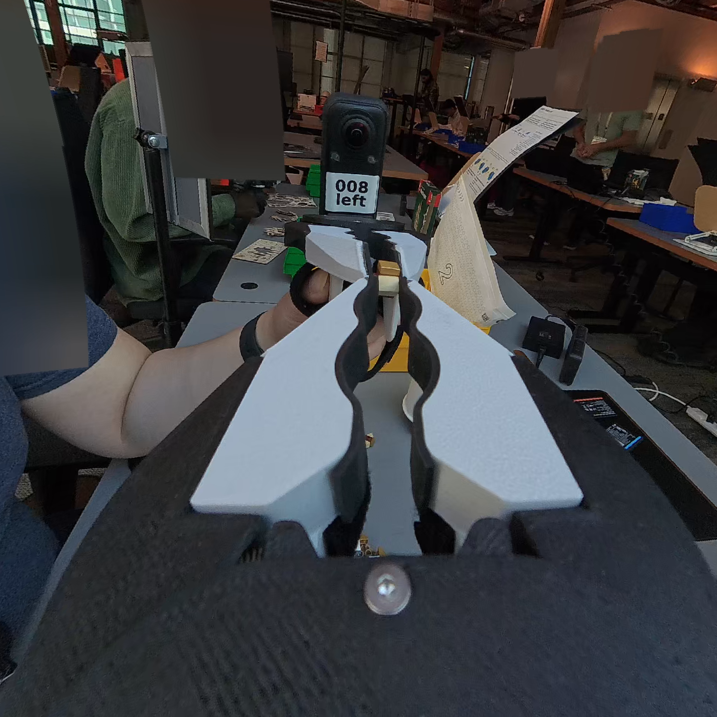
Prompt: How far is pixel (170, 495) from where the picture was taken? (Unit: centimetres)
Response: 7.2 centimetres

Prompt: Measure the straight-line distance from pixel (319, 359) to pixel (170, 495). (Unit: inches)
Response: 1.6 inches

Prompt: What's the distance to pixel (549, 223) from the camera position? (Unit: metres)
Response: 3.041 metres

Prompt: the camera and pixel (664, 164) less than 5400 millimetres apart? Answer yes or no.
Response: Yes

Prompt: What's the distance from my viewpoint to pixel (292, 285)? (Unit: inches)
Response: 9.3 inches

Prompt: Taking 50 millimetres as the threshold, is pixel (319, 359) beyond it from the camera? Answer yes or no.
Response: Yes

